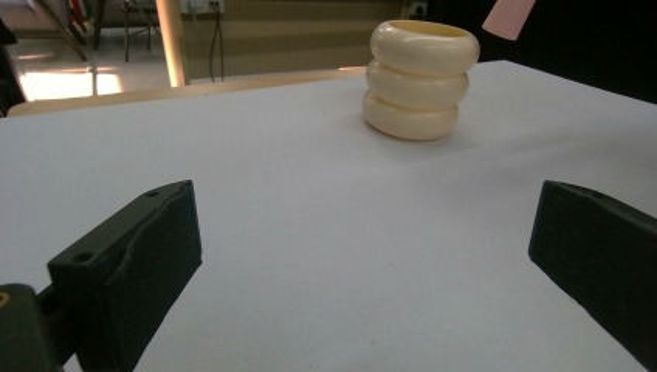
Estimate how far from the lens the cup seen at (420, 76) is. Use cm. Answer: 30.4 centimetres
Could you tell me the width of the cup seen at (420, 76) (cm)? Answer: 9.8 centimetres
